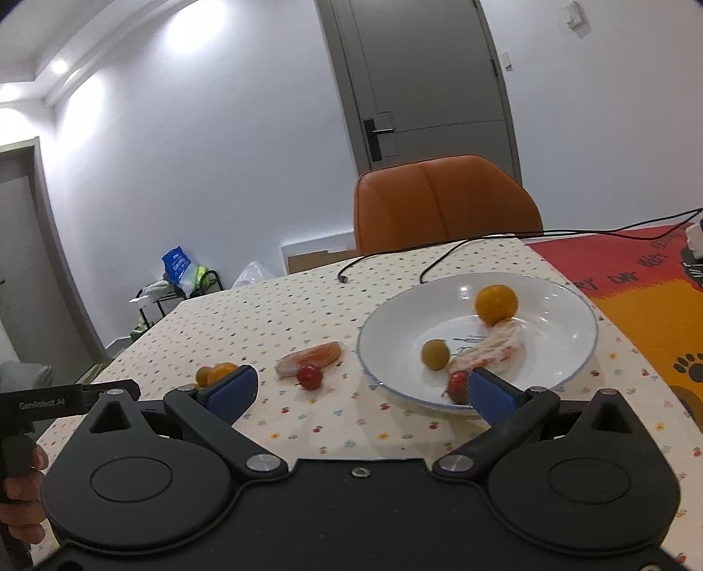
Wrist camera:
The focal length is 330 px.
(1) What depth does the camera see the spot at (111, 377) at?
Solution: approximately 15.2 inches
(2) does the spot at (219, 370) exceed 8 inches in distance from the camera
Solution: yes
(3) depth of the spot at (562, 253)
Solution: approximately 17.7 inches
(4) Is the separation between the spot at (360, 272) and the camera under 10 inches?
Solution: no
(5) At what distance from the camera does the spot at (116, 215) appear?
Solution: approximately 73.2 inches
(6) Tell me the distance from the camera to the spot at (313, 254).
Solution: approximately 72.2 inches
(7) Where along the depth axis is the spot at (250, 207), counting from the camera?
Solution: approximately 71.0 inches
